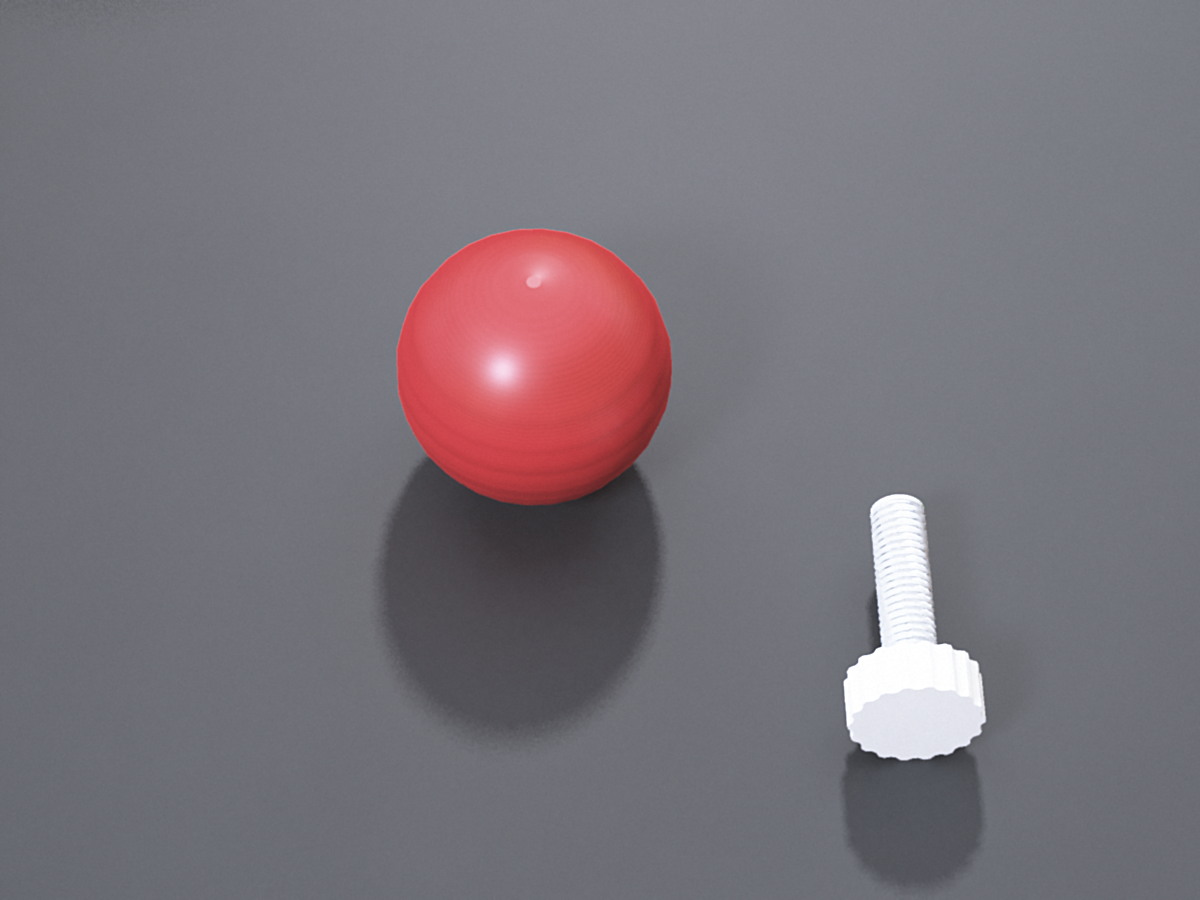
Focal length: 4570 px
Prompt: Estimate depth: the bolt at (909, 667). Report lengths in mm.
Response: 631 mm

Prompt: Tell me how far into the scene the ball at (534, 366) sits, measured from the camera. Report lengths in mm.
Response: 640 mm

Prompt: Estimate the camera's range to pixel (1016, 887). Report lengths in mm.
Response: 633 mm

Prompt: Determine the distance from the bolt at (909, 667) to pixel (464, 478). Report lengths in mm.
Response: 71 mm

